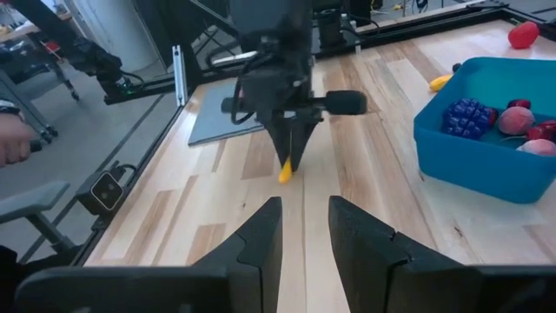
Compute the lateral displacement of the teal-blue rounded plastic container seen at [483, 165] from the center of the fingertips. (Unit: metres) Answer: Probably 0.184 m right.
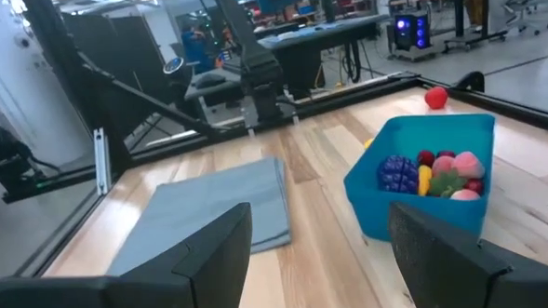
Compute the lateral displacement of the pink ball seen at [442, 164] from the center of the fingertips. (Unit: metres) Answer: Probably 0.168 m right.
